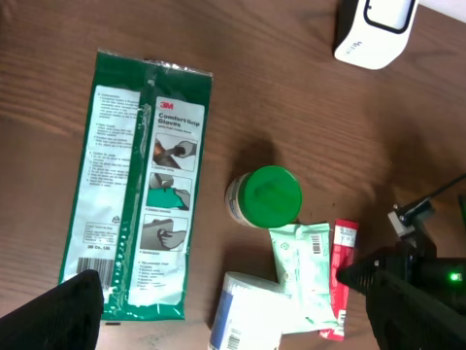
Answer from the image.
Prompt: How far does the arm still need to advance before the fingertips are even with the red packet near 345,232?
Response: 28.9 centimeters.

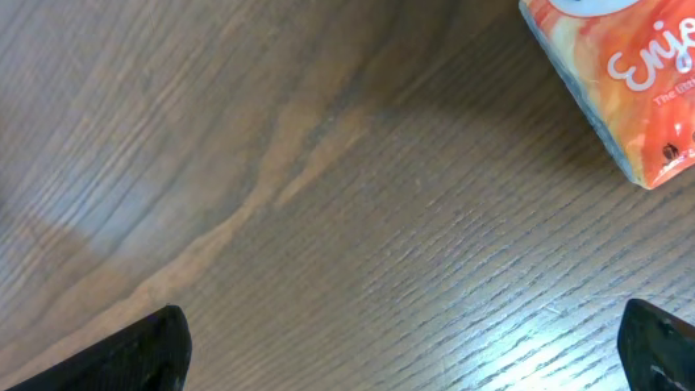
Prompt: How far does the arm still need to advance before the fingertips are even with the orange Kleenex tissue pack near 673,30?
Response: 4.6 centimeters.

